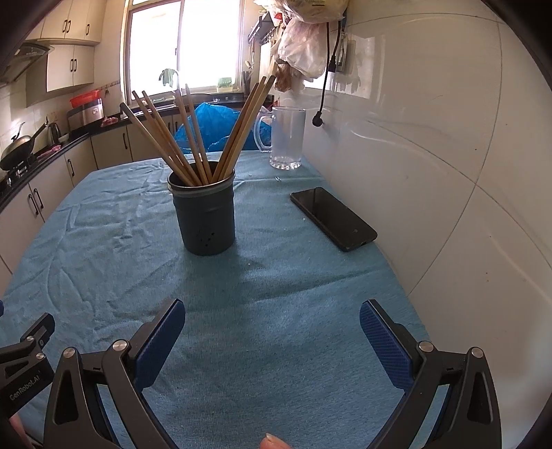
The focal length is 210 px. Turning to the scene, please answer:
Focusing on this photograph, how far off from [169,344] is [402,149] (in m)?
0.470

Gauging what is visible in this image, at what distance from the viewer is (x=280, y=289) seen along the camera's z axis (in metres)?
0.238

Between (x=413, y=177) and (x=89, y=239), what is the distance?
0.608 meters

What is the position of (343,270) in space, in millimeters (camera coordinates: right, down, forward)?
(94, 40, 265)

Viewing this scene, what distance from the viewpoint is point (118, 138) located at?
44.87 inches

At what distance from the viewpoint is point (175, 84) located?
1306 mm

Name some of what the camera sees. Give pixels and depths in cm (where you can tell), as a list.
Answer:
- phone [332,218]: 33.7 cm
- holder [204,216]: 23.0 cm
- glass mug [286,138]
- chopsticks [193,138]: 24.6 cm

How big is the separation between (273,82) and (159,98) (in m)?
2.061

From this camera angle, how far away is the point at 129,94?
1368mm

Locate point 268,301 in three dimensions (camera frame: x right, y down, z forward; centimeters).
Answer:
(-0.4, 6.8, 22.5)

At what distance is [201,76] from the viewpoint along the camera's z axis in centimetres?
147.3

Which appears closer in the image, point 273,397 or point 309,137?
point 273,397

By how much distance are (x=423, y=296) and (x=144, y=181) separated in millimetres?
656

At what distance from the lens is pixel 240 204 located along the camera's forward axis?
36.7cm

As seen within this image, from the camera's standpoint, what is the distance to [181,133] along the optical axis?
686mm

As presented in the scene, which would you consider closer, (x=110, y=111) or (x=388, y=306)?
(x=388, y=306)

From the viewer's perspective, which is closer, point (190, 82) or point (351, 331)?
point (351, 331)

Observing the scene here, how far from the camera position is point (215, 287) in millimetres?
234
